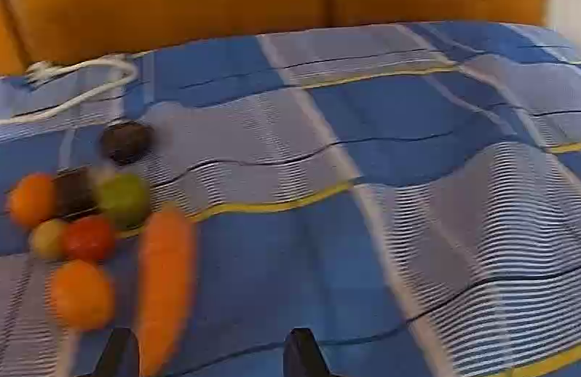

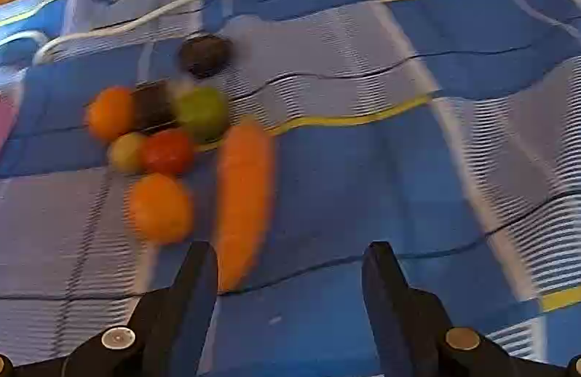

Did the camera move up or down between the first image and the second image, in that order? down
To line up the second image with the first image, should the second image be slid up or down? down
